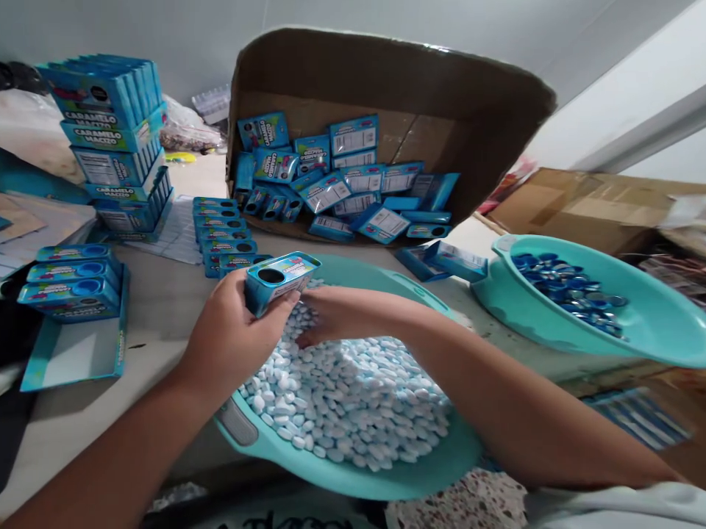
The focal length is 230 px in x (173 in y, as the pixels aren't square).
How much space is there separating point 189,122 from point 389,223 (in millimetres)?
673

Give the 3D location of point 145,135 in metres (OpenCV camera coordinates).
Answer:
(-0.282, -0.251, 0.254)

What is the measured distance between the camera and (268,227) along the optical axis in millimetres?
475

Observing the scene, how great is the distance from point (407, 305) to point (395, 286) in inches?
6.15

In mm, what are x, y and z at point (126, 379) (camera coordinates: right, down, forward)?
(-258, 189, 202)

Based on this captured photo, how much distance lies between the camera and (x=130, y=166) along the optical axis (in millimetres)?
243

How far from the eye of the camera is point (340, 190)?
52.4 centimetres

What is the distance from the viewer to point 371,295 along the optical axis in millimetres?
254

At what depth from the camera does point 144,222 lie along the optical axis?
30.4 centimetres

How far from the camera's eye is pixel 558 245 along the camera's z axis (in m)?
0.69

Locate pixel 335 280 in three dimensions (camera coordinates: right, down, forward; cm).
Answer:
(-2.8, 3.6, 40.0)

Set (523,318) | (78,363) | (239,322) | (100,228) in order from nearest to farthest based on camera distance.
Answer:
(239,322), (78,363), (100,228), (523,318)

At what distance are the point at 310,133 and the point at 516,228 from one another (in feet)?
4.42

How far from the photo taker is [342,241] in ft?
1.74

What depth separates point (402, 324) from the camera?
9.26 inches

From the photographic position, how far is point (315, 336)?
26.5 centimetres

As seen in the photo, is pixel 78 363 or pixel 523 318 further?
pixel 523 318

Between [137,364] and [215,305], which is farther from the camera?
[137,364]

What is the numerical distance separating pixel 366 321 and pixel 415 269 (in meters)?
0.36

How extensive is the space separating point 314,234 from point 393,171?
0.893ft

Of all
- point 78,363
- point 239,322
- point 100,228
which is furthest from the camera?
point 100,228

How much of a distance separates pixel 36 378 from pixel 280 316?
0.31 m
